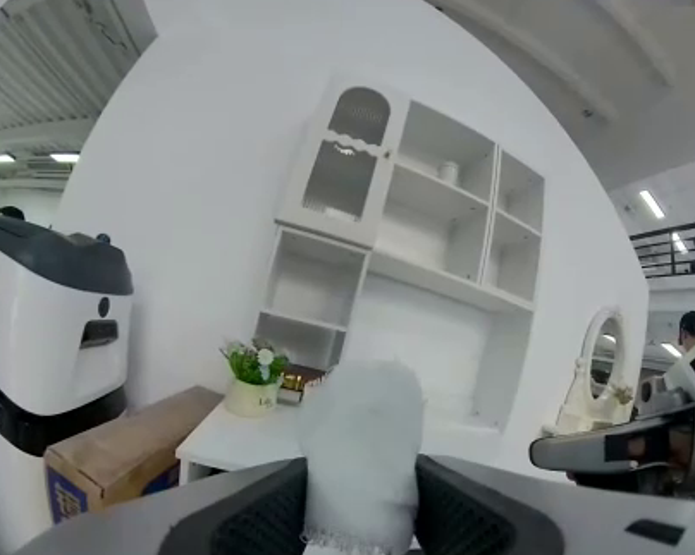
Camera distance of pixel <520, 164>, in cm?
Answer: Its depth is about 99.7 centimeters.
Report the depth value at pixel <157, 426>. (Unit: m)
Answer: Close to 0.457 meters.
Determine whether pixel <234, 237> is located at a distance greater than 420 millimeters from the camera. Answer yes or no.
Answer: yes
